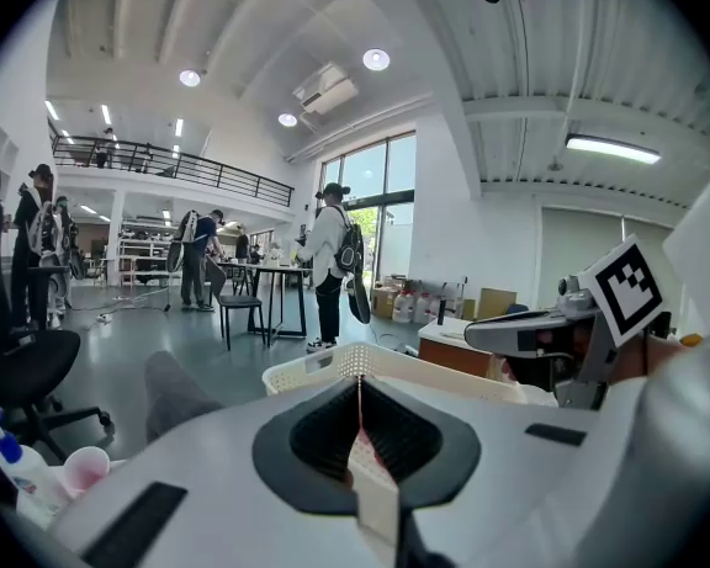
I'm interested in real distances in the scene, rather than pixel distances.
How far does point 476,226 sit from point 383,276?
226.0cm

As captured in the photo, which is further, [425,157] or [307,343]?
[425,157]

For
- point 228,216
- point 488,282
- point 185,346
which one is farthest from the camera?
point 228,216

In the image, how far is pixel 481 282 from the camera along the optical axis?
290.8 centimetres

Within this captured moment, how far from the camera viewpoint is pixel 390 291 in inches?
127.46

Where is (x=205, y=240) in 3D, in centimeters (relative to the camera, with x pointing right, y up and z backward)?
(-202.3, 58.1, -208.3)

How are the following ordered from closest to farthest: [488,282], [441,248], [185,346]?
[185,346] < [488,282] < [441,248]

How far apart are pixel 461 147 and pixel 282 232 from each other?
599.3 cm

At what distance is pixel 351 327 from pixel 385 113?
15.545ft

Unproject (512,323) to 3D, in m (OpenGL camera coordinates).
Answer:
(0.152, -0.039, -0.148)

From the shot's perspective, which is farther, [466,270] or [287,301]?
[287,301]

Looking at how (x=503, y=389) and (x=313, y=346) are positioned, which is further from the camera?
(x=313, y=346)

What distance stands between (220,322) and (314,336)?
1238 mm

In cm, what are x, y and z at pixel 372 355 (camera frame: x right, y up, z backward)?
(4.1, -16.4, -40.9)

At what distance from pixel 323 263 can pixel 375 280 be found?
300.9 centimetres

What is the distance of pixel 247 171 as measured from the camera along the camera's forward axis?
15.409 ft

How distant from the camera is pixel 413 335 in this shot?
240.5 centimetres

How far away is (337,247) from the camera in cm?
154.0

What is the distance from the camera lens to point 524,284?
8.190ft

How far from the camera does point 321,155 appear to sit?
200.74 inches

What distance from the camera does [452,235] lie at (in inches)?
124.54

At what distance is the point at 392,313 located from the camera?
317.2 centimetres

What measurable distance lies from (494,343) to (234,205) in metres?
6.18
